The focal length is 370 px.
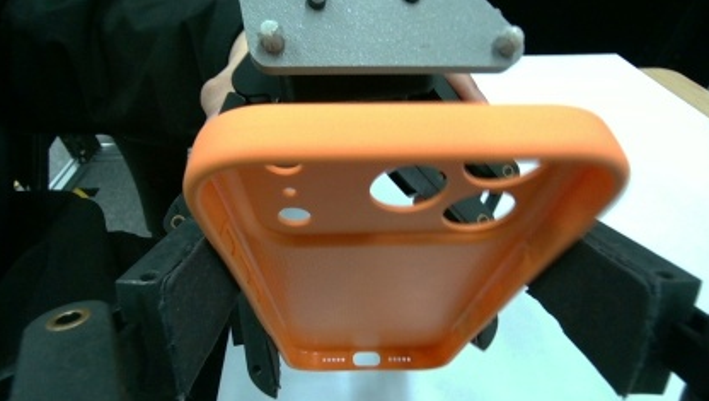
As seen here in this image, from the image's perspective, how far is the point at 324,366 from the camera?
0.17 metres

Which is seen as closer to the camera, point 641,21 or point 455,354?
point 455,354

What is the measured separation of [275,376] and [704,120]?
541 mm

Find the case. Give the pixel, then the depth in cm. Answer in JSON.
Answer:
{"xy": [399, 270], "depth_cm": 9.2}

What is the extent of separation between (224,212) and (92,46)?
0.27 metres

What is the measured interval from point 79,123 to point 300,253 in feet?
1.00

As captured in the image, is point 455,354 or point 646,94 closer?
point 455,354

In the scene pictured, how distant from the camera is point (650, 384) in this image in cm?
6.6

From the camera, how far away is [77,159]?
1.35 meters

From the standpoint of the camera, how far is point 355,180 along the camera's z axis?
6.5cm

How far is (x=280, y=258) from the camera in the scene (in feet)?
0.28

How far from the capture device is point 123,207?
121.8cm

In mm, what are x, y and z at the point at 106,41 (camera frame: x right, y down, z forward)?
(-167, -107, 246)

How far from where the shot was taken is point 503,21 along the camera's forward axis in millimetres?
85

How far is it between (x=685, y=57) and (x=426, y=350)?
1635 mm

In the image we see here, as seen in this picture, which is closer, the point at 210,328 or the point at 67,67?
the point at 210,328

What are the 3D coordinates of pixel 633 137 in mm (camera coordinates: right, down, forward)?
(298, -68, 395)

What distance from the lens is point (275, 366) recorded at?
0.423 ft
